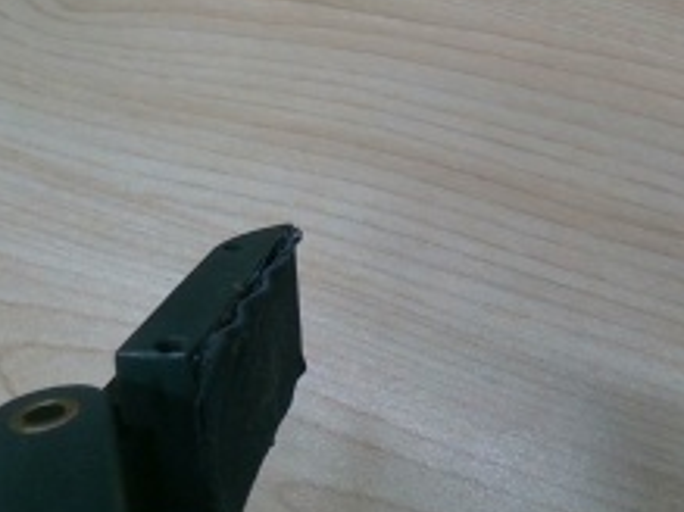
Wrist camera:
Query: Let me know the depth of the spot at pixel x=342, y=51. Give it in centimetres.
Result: 18.1 centimetres
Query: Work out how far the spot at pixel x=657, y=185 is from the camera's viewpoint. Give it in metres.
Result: 0.144 metres
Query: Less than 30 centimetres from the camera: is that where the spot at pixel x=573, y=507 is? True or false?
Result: true
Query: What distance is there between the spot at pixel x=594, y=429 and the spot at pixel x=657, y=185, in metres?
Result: 0.058 metres
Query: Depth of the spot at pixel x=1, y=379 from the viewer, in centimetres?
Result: 14.9 centimetres
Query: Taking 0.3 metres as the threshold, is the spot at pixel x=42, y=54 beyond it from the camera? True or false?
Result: false
